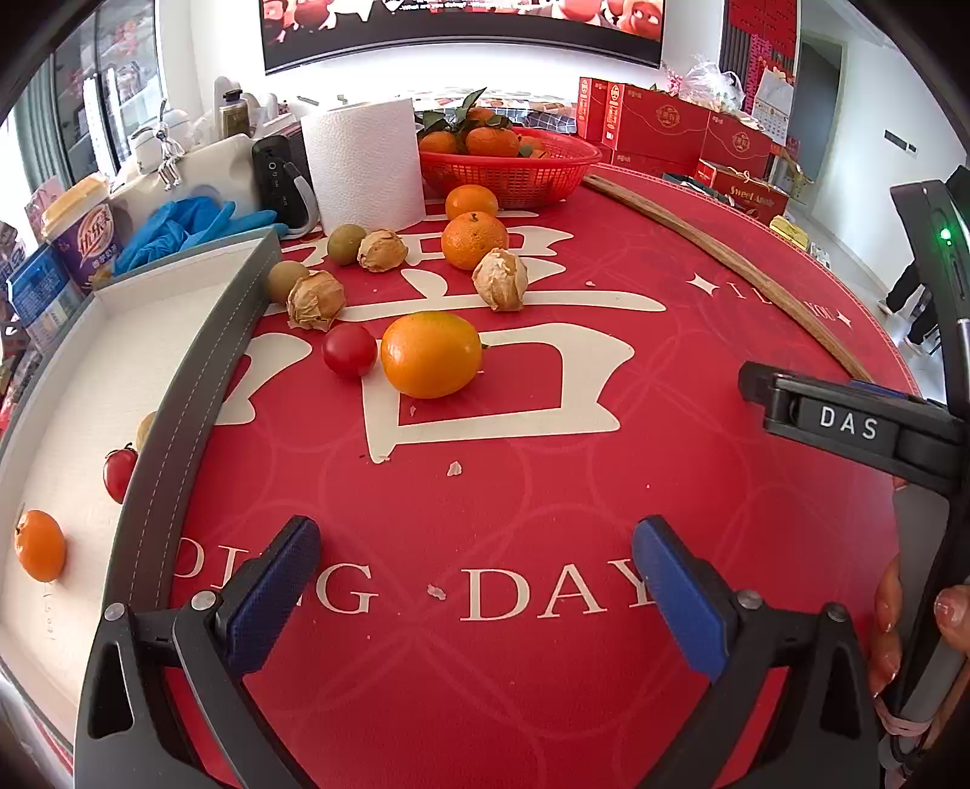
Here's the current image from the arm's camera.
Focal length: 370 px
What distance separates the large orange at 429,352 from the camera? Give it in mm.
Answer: The camera is 126 mm from the large orange at 429,352.
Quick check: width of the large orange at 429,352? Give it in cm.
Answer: Something like 3.6 cm.
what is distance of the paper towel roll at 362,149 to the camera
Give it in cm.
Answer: Its depth is about 18.5 cm.
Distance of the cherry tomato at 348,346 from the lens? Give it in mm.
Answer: Its depth is about 143 mm.
